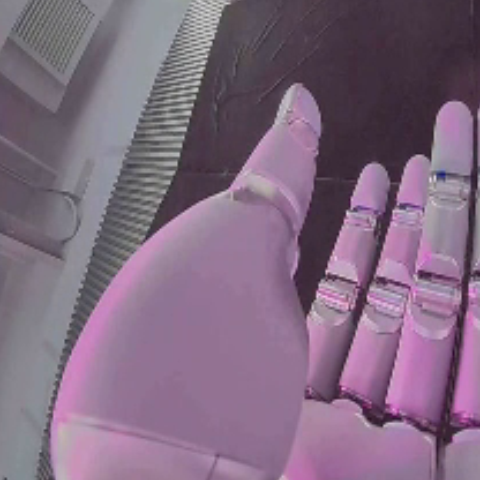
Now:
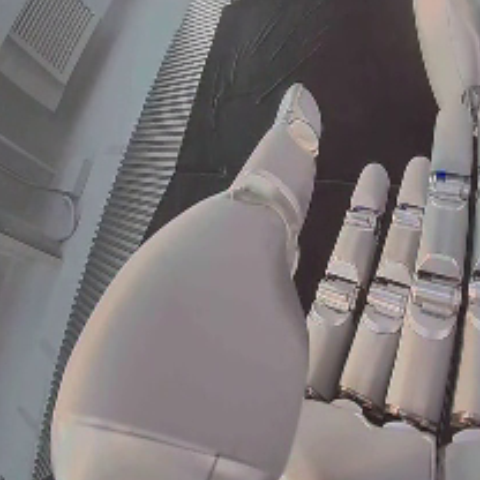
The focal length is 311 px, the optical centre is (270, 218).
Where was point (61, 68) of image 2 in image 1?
[61, 69]
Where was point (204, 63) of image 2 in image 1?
[204, 63]
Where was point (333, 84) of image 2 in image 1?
[333, 83]
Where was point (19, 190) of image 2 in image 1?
[21, 191]
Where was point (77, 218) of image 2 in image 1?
[79, 218]
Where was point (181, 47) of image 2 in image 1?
[181, 47]
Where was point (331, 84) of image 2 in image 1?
[331, 83]
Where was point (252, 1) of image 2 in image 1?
[252, 0]
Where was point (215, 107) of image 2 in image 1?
[216, 107]
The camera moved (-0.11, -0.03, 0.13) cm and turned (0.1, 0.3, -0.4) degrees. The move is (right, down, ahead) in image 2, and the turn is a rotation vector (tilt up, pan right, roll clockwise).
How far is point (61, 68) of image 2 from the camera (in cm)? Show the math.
Same point in image 1: (61, 69)
Lens distortion: too large to triangulate
Depth by eye ≈ 173.7 cm
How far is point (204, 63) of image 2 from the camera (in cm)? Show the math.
Same point in image 1: (204, 63)
Lens distortion: too large to triangulate
Depth by eye ≈ 135.0 cm
